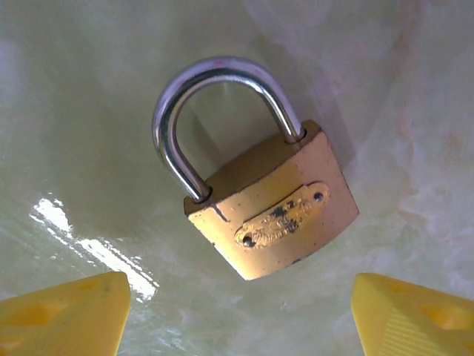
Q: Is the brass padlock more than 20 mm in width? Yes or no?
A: Yes
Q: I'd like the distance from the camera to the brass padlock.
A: 86 mm
